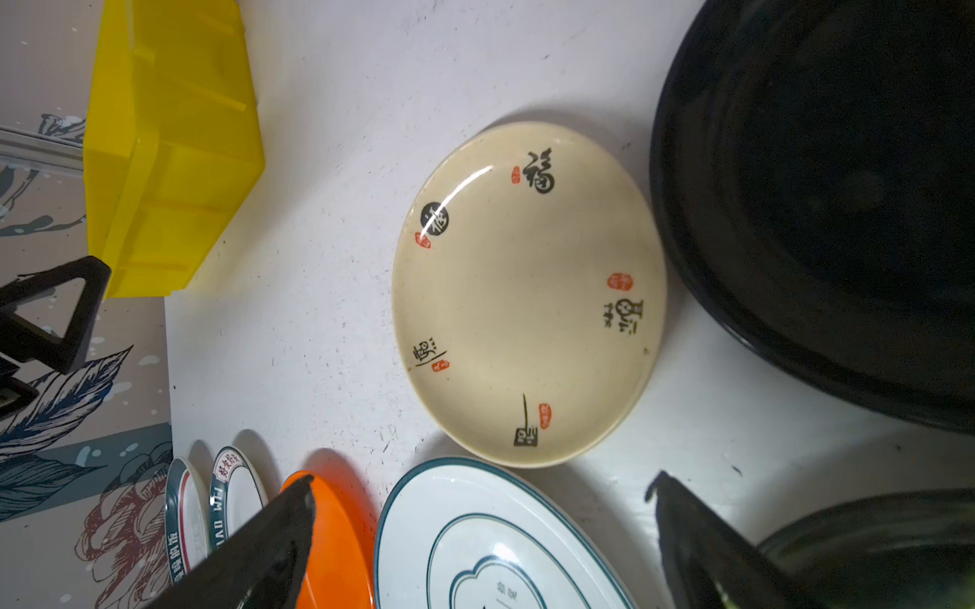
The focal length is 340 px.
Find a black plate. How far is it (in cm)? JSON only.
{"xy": [814, 148], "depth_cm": 10.8}
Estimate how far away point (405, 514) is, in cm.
20.7
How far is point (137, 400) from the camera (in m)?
0.620
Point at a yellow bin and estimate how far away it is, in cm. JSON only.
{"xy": [174, 153], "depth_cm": 30.2}
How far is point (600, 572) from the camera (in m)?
0.135
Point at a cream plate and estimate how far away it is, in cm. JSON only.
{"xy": [529, 273], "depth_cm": 17.4}
